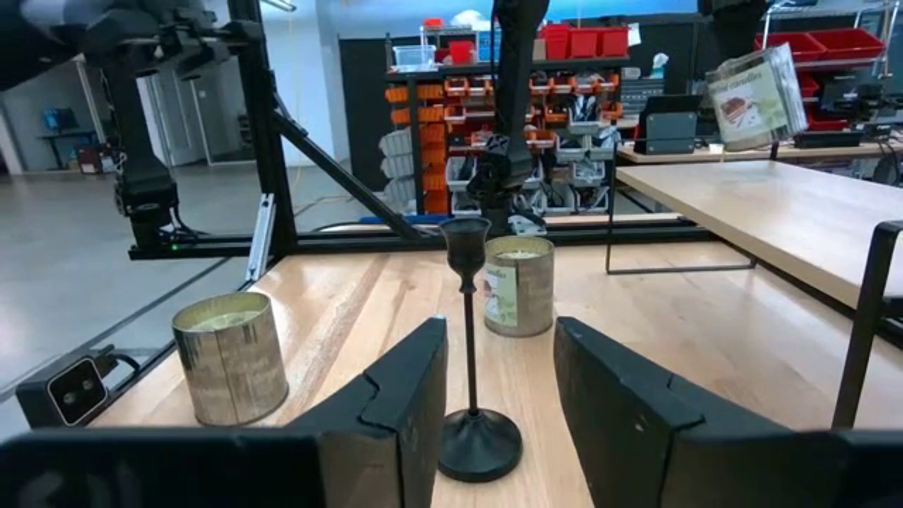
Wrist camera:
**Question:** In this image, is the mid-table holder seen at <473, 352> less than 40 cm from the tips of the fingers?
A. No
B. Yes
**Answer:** B.

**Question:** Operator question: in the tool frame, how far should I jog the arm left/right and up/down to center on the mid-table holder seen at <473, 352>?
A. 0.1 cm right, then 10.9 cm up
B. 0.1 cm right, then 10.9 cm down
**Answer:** B.

